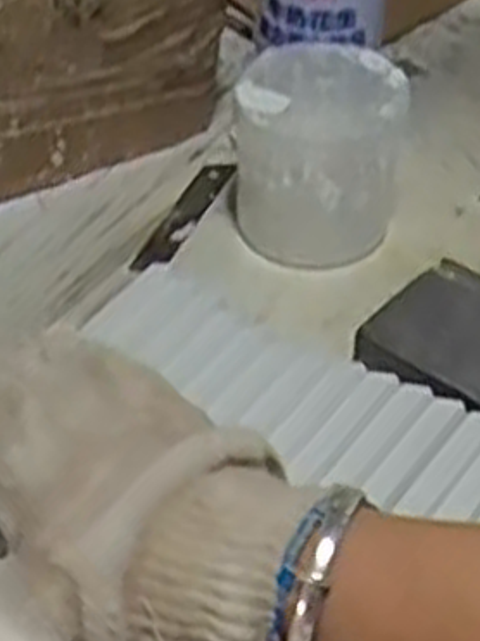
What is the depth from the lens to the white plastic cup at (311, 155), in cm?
63.0
